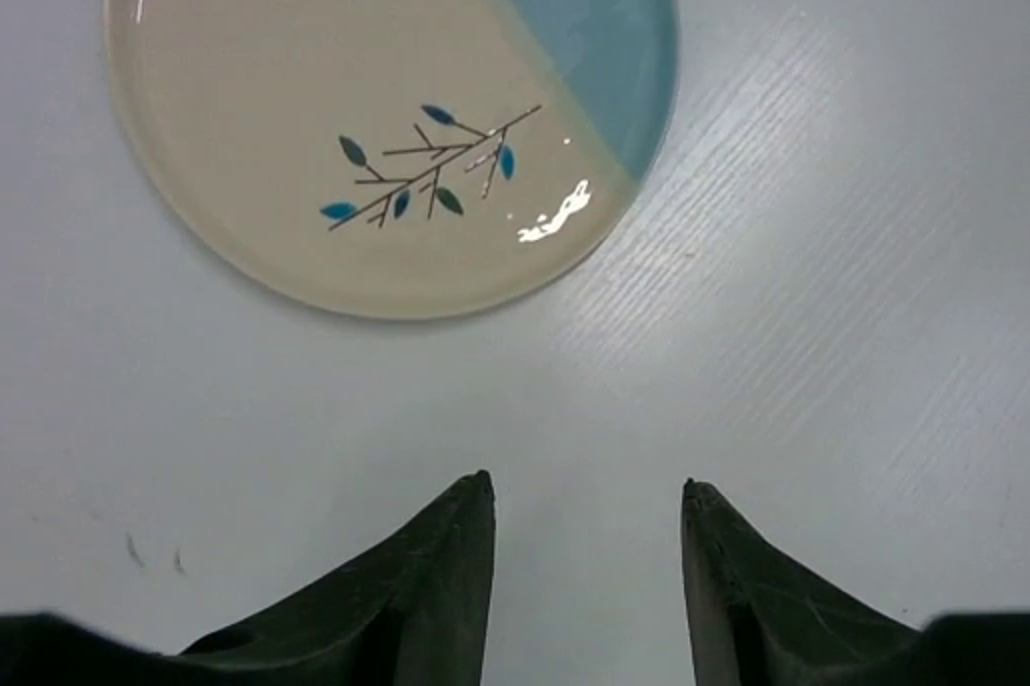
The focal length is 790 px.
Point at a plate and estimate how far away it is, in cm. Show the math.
Location: (405, 119)
Edge pixels: (121, 119), (667, 119)
Span in the image = 667 − 121 = 546 px
True span ≈ 20.0 cm
Depth = focal length × true span / span in the image = 790 × 20.0 / 546 = 28.9 cm
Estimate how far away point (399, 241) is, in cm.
29.5
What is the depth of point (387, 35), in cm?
29.2
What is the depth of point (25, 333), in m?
0.287
